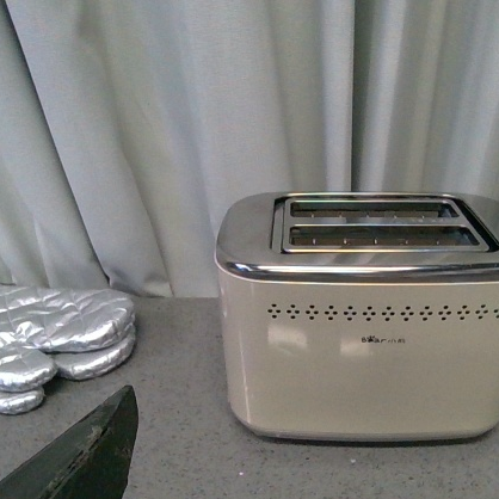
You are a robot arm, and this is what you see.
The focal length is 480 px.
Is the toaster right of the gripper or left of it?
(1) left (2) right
(2)
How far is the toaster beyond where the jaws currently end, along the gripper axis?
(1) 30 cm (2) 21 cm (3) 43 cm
(2)
